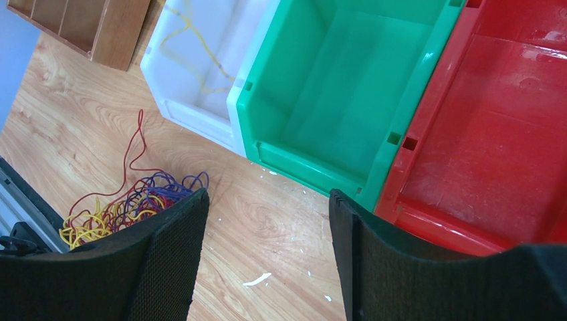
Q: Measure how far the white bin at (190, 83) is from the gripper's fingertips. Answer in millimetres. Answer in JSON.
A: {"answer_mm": 219}
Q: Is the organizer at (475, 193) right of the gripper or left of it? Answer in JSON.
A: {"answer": "right"}
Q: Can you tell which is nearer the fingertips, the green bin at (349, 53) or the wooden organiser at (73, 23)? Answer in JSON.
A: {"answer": "green bin"}
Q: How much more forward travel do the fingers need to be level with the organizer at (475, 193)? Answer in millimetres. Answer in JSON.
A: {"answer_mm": 40}
